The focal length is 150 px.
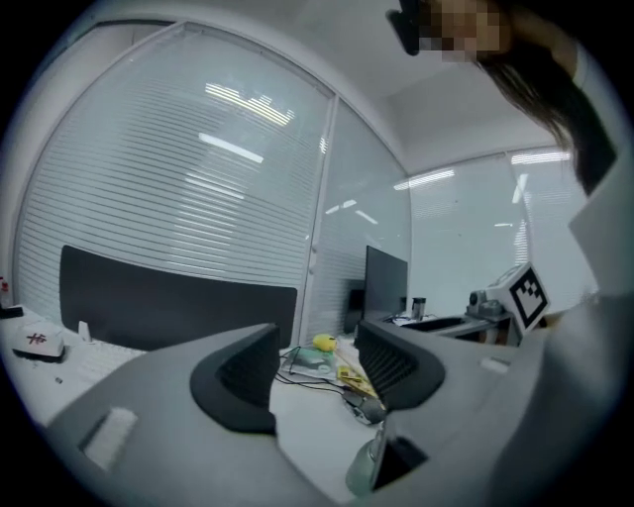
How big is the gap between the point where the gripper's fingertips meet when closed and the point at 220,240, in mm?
446

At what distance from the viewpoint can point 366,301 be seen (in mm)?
590

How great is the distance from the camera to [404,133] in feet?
4.79

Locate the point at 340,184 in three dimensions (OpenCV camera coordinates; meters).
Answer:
(0.112, -0.371, 0.767)

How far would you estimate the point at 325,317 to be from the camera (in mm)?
667

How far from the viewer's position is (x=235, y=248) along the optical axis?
1.444 feet

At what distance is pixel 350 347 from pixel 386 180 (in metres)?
1.27

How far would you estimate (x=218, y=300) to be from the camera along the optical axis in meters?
0.36

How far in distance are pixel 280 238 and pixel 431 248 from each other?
4.664ft

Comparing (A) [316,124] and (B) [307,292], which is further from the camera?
(A) [316,124]

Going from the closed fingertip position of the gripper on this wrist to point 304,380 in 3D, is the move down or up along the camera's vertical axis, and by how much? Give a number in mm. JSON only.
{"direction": "down", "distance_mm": 304}

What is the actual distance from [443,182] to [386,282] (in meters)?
1.38

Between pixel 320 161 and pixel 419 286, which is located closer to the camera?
pixel 320 161

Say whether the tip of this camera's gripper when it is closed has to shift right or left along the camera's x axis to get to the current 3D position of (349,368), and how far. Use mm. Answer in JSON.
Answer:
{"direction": "right", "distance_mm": 85}

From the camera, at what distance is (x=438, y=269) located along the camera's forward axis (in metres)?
1.17

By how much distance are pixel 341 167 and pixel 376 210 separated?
1.324ft

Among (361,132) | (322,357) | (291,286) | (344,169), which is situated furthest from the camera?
(361,132)

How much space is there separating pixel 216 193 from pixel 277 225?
0.24 meters

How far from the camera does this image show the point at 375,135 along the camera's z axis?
113.1cm

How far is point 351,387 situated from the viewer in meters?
0.32

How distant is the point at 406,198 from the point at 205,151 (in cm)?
173.6

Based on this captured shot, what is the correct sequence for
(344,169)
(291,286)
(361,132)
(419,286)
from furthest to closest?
(419,286)
(361,132)
(344,169)
(291,286)

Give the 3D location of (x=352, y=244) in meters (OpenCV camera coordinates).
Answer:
(0.178, -0.046, 0.804)

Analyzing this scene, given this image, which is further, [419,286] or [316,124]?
[419,286]

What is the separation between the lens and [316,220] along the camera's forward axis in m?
0.64

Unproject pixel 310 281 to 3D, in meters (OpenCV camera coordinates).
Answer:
(-0.038, 0.120, 0.600)

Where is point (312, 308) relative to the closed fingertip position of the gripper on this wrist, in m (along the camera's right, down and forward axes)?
(-0.039, 0.189, 0.509)
